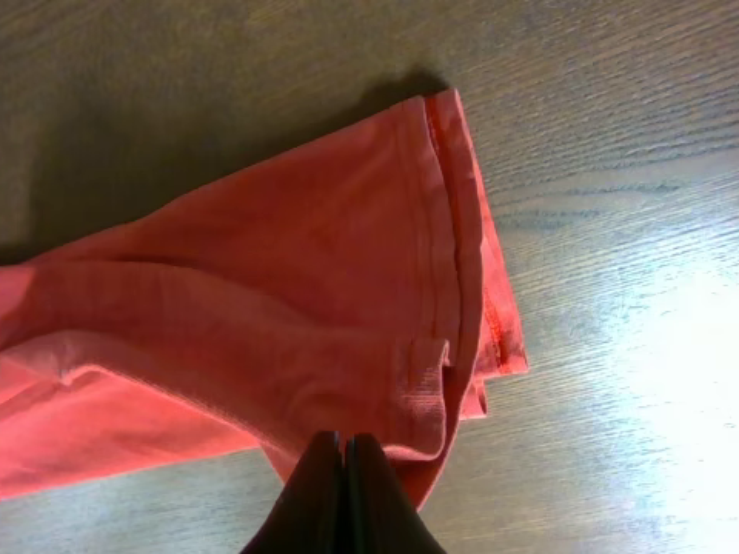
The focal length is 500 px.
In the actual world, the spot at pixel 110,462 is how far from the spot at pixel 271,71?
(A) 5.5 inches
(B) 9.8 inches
B
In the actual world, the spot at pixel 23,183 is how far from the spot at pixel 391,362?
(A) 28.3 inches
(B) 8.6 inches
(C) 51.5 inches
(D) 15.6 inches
B
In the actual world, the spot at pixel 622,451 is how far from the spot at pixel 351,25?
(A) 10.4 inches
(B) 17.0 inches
A
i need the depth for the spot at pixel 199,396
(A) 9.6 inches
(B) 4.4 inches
A
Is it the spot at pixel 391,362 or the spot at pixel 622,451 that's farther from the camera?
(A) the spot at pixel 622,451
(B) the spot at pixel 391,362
A
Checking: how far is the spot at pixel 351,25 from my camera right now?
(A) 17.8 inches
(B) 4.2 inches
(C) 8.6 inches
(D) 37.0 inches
C
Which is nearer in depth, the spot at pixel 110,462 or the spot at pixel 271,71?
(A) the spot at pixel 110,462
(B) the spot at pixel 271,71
B
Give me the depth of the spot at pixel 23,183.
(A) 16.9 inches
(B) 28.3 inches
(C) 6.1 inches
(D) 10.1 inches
D
